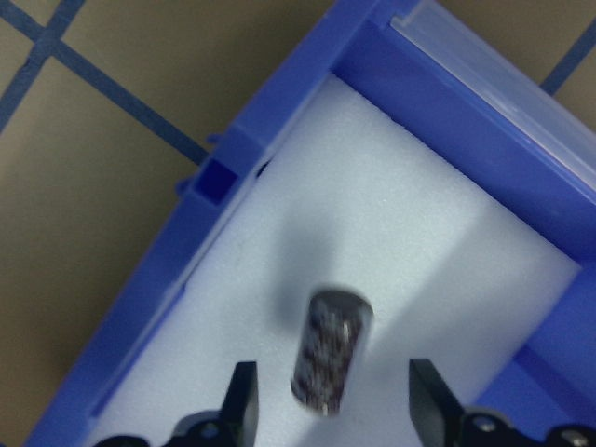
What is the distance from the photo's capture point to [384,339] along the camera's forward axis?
263 millimetres

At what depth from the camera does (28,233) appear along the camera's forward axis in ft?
0.837

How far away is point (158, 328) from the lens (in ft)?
0.832

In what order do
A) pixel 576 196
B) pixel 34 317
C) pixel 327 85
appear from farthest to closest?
pixel 34 317, pixel 327 85, pixel 576 196

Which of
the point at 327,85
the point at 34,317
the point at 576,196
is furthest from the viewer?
the point at 34,317

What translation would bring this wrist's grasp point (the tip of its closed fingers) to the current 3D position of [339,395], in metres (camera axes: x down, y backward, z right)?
(0.025, -0.049, 0.007)

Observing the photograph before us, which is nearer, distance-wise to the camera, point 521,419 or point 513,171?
point 513,171

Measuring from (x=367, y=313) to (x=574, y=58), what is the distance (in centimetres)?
19.0

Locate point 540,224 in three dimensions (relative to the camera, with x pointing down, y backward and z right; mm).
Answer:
(2, -244, 135)

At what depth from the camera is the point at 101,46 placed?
0.773ft

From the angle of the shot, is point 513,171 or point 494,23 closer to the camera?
point 513,171

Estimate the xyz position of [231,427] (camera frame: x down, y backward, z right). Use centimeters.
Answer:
(5.3, -11.0, -1.9)

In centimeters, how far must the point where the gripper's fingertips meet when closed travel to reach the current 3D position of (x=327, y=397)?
5.4

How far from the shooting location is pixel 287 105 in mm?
150

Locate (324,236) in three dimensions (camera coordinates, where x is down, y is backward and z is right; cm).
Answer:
(0.9, -25.0, 1.2)

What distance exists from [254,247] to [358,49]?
4.71 inches

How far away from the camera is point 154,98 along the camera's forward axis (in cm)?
24.3

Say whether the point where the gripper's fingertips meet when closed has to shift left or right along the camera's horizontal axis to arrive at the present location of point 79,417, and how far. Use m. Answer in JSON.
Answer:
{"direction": "left", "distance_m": 0.096}

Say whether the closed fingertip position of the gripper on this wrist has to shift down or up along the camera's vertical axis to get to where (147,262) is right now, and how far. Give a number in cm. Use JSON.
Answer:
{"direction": "up", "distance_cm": 4.5}

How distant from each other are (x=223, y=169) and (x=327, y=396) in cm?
12.5

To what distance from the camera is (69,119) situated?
24.3cm

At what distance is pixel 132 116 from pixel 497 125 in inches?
7.52

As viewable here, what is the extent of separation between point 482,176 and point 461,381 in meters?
0.129

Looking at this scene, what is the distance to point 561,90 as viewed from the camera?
0.249 metres

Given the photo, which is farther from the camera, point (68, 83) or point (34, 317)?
point (34, 317)

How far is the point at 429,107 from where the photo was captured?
0.681 feet

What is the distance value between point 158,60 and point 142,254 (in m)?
0.113
